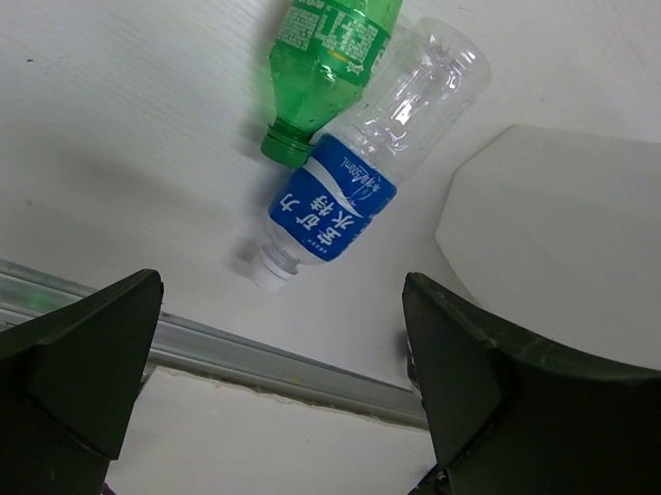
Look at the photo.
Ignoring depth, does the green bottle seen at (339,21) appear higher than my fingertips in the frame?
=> Yes.
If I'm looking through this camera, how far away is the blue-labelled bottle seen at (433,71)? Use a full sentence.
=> In camera coordinates, the blue-labelled bottle seen at (433,71) has a depth of 27.4 cm.
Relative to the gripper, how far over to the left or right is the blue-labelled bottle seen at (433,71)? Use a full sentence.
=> The side-to-side move that centers the gripper on the blue-labelled bottle seen at (433,71) is 9.1 cm to the right.
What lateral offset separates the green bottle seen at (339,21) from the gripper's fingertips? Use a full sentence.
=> I need to move sideways to line up with the green bottle seen at (339,21), and the move is 2.8 cm to the right.
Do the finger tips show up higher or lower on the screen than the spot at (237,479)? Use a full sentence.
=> In the frame, the finger tips appear higher than the spot at (237,479).
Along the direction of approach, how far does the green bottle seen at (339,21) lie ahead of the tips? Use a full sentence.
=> Depth-wise, along the approach, the green bottle seen at (339,21) lies in front of the fingers by 15.3 cm.
